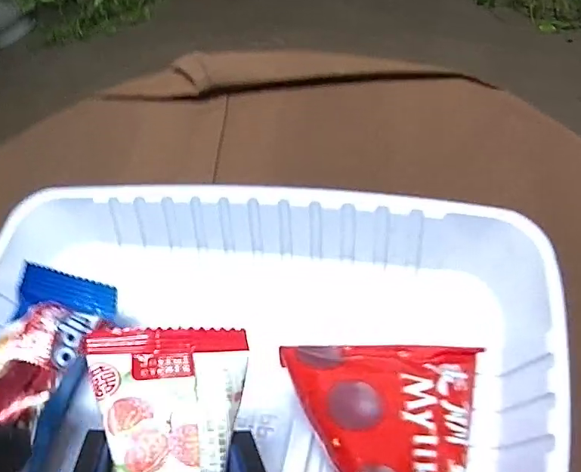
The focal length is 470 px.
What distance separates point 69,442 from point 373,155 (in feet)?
0.716

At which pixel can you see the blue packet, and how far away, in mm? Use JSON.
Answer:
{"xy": [63, 294], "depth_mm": 180}

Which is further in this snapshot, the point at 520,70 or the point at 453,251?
the point at 520,70

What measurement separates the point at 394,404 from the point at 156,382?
79 mm

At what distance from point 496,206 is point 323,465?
0.529ft

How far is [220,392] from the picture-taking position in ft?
0.337

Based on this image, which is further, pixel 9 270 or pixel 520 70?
pixel 520 70

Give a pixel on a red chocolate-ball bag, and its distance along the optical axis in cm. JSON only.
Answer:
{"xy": [392, 432], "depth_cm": 13.1}

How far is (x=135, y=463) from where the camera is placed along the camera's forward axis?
92 mm

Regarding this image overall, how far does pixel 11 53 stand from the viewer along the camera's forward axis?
1.646 metres

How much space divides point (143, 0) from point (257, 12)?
0.526m

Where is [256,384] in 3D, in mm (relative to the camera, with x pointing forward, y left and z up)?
(180, 13, -59)

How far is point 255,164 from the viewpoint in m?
0.269

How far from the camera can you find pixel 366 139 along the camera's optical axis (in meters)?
0.272

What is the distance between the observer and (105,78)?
132.3 centimetres

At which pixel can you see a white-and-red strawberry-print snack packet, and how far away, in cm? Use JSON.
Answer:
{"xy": [168, 446], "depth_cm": 9.5}

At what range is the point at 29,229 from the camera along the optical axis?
0.732 feet

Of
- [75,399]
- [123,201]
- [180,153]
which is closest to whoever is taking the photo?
[75,399]

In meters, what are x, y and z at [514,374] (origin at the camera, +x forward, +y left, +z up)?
(0.163, -0.092, -0.048)

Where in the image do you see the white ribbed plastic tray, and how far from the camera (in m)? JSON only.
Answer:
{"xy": [535, 347], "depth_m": 0.160}

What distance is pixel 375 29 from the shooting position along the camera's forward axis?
1.298 metres
